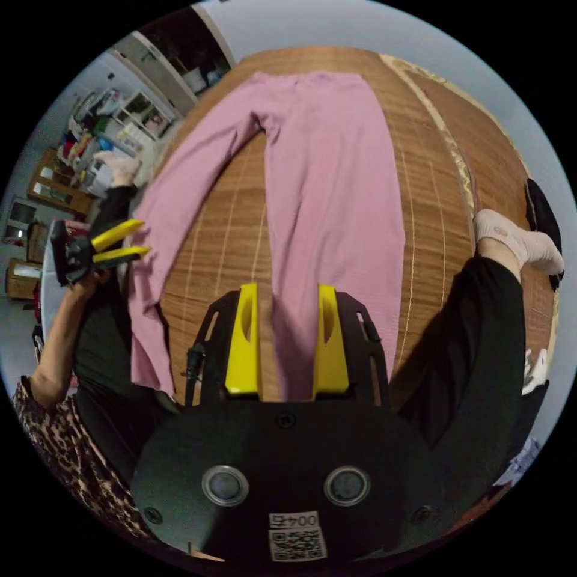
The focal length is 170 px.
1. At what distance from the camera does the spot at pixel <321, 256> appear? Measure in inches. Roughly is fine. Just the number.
10
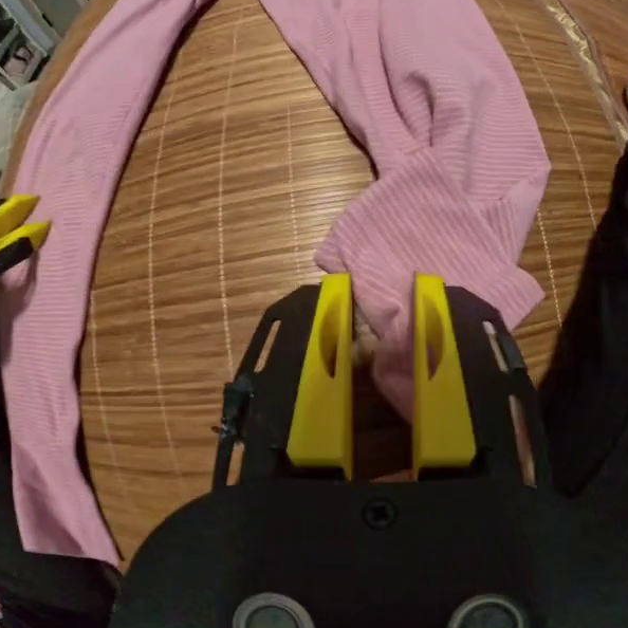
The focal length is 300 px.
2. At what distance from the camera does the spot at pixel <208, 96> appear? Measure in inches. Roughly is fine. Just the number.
9
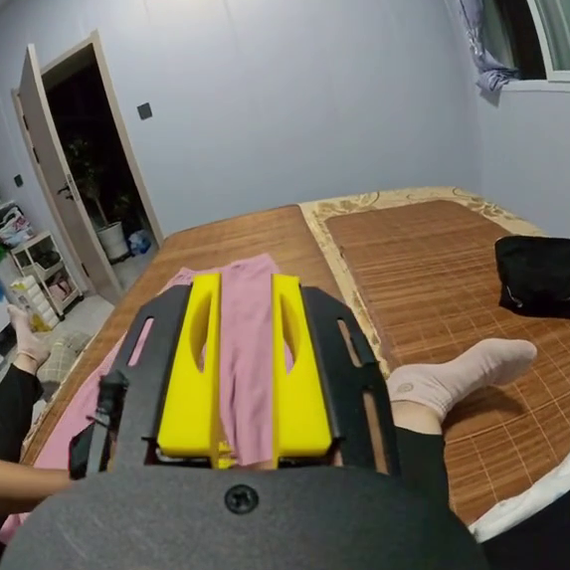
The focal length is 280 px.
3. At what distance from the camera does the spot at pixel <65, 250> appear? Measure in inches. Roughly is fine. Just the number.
94
